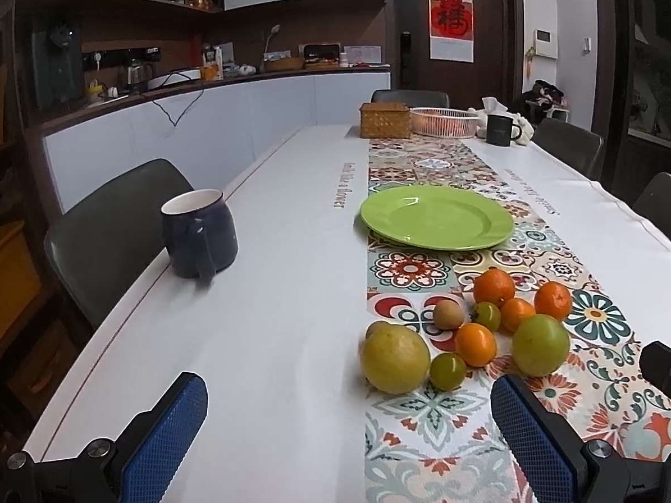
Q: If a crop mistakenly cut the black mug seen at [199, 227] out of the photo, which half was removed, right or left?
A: left
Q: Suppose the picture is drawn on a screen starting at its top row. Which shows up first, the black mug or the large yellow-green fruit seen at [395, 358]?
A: the black mug
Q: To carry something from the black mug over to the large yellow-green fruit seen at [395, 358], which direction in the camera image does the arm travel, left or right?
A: right
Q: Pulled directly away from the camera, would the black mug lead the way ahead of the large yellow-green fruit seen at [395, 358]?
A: yes
